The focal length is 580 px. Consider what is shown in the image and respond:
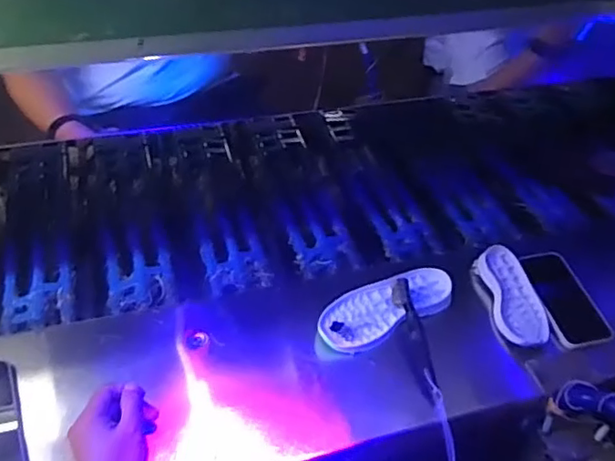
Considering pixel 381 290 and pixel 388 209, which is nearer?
pixel 381 290

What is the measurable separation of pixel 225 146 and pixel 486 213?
0.499 meters

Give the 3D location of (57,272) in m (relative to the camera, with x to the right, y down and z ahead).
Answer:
(-0.375, 0.063, 0.862)

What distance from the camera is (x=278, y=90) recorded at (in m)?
1.312

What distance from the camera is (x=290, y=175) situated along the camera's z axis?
1.098m

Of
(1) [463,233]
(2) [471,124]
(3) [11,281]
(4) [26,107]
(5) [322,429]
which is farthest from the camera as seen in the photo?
(2) [471,124]

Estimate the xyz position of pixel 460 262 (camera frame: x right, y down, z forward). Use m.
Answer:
(0.245, 0.052, 0.932)

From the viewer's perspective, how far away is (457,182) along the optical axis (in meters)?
1.113

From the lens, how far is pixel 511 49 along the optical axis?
1.107 meters

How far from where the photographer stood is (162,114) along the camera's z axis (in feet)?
3.928

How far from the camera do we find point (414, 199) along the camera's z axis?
3.455 ft

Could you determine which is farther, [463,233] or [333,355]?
[463,233]

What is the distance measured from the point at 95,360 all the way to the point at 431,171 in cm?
71.5

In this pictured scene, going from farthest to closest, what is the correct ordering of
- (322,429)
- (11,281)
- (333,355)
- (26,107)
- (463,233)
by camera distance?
(26,107)
(463,233)
(11,281)
(333,355)
(322,429)

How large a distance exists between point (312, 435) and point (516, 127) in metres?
0.989

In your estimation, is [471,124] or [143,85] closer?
[143,85]

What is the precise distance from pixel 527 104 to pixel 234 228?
78.5 centimetres

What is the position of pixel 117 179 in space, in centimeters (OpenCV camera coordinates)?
(-35.4, -9.5, 107.2)

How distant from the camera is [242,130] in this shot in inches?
44.65

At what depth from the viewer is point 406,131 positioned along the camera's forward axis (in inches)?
53.43

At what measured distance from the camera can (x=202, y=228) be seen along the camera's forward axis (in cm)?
95.7

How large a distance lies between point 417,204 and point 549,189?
0.951 ft

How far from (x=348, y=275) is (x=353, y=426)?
25.7cm
